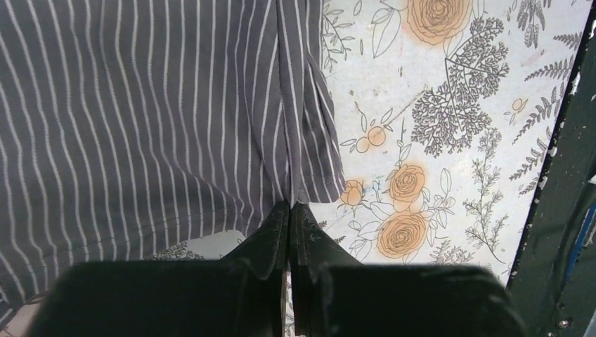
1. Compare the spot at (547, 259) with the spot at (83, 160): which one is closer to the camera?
spot at (83, 160)
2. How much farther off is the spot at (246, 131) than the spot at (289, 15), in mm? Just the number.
24
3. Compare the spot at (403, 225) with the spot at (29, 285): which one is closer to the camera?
spot at (29, 285)
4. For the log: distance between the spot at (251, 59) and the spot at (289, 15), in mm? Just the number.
27
